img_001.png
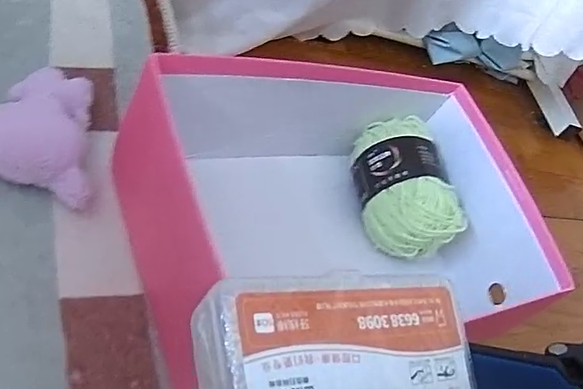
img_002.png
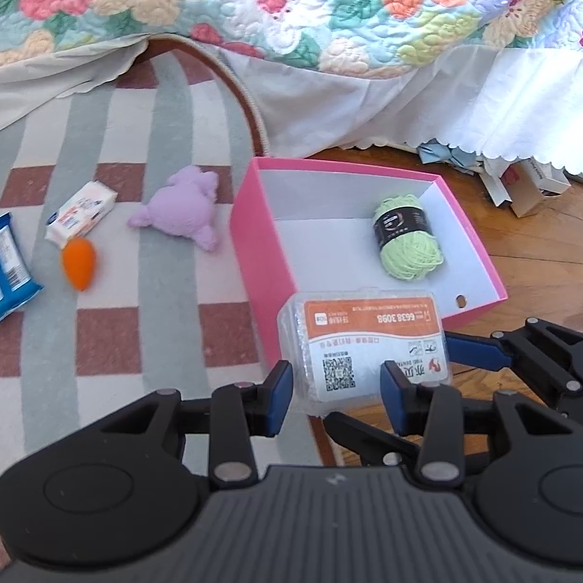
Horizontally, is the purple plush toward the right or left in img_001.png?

left

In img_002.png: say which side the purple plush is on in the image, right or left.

left

